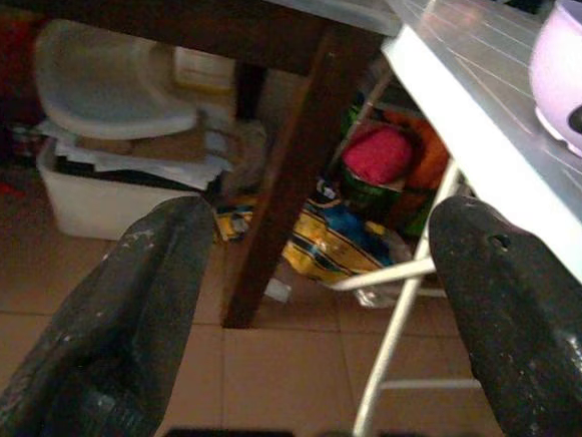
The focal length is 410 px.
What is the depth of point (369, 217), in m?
1.10
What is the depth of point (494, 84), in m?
0.34
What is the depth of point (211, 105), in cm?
94.5
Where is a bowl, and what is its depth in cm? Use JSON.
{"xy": [571, 60], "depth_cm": 24.5}
